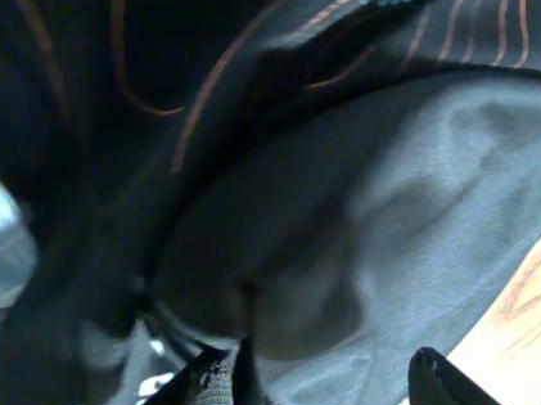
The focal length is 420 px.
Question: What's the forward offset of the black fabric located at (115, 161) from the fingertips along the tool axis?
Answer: 1.3cm

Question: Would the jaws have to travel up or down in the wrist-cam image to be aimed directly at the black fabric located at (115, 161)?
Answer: up

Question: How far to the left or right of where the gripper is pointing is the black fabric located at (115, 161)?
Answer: left 4.3cm

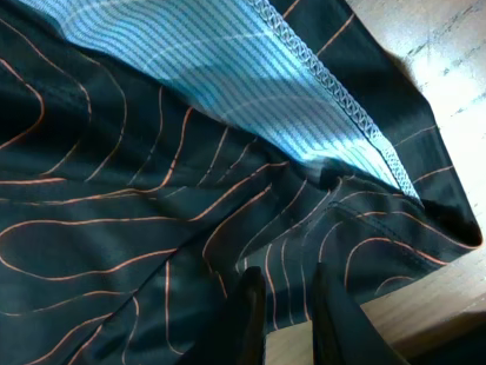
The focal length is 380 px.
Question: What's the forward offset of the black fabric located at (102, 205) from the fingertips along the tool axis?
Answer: 4.9cm

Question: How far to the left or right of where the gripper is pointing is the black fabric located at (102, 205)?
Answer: left 6.9cm

